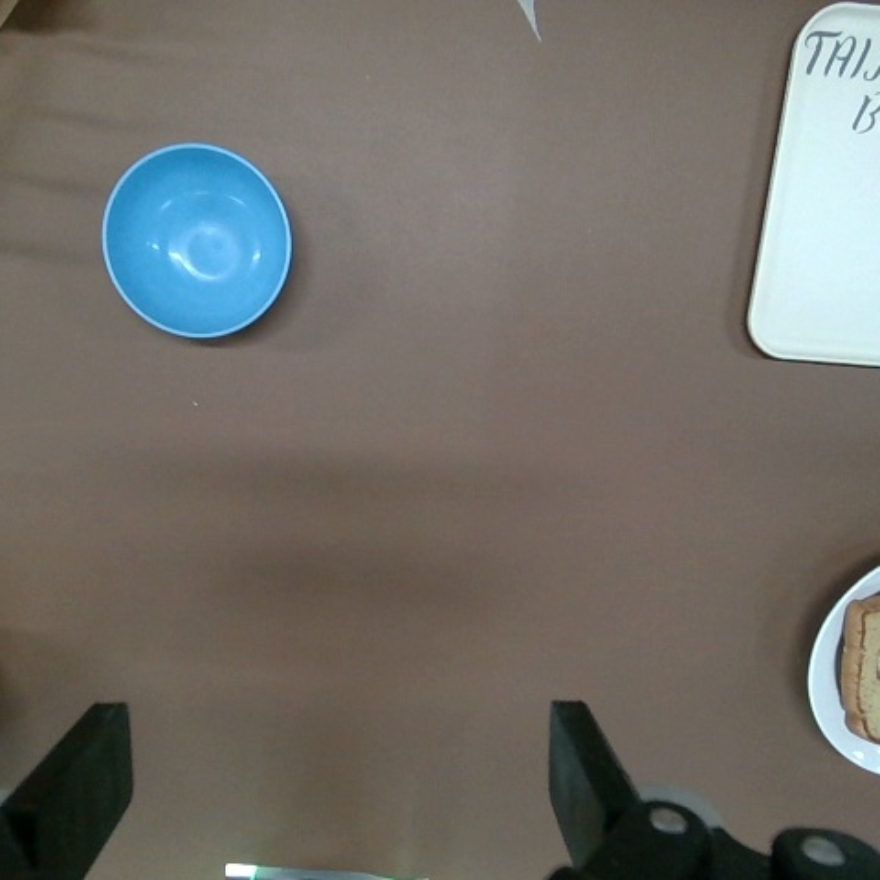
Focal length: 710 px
**Taking x to grow rightward, would the offset dx = x_centre - x_object for the blue bowl seen at 195,233 be negative or positive?
Options: positive | negative**
positive

**To approach the blue bowl seen at 195,233, should a gripper at the image's centre head right or left in the picture?
Options: right | left**
left

